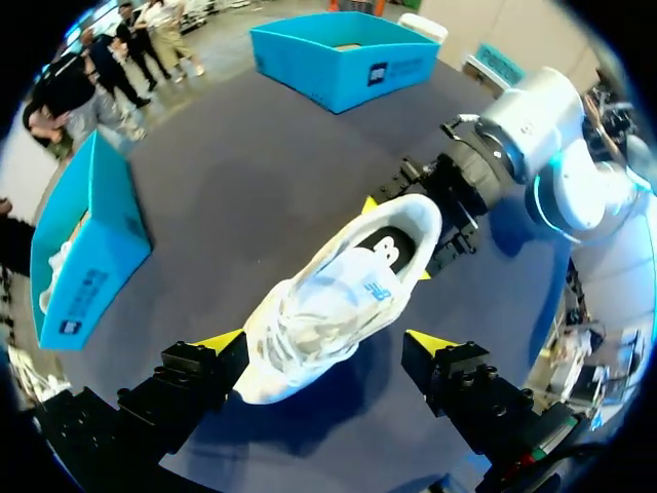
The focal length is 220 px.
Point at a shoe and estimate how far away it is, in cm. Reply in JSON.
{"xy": [311, 323], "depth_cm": 17.8}
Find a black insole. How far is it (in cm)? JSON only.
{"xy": [388, 240], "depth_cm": 25.0}
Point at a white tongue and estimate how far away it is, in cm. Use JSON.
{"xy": [334, 303], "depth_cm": 17.7}
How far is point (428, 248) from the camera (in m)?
0.196
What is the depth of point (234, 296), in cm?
26.3
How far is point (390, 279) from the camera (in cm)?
16.8
